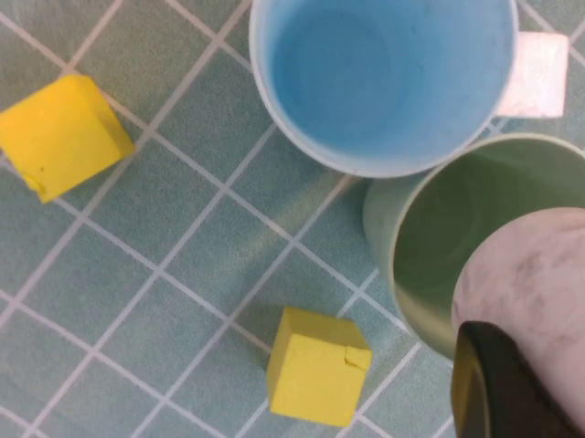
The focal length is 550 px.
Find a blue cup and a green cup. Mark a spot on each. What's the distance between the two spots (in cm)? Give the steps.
Blue cup: at (380, 87), depth ≈ 23.9 cm
Green cup: at (427, 219), depth ≈ 24.7 cm
Difference in the image plane ≈ 6.1 cm
Depth difference = 24.7 - 23.9 = 0.8 cm
Straight-line distance = √(difference in the image plane² + depth difference²) = √(6.1² + 0.8²) = 6.2 cm
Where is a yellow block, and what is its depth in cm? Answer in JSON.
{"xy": [61, 136], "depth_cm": 20.2}
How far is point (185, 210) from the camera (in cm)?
24.7
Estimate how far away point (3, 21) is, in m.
0.229
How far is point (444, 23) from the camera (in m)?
0.194
